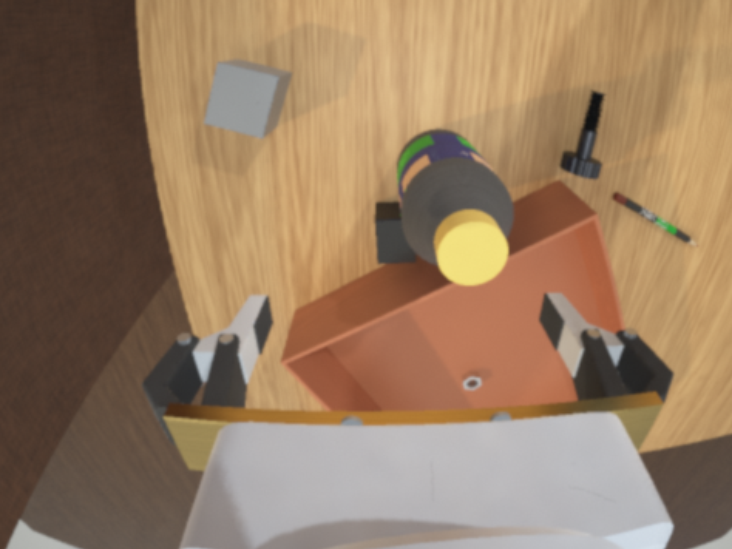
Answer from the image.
axial distance tip to the surface at 308,138 - 14.7 cm
fingers to the bolt forward along the approach axis - 12.6 cm
tool-frame up/down offset to the surface at 664,117 - up 7.3 cm
sideways alignment to the bolt - right 12.4 cm
required fingertip move to reach the bin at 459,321 - right 5.4 cm, down 10.8 cm and forward 15.2 cm
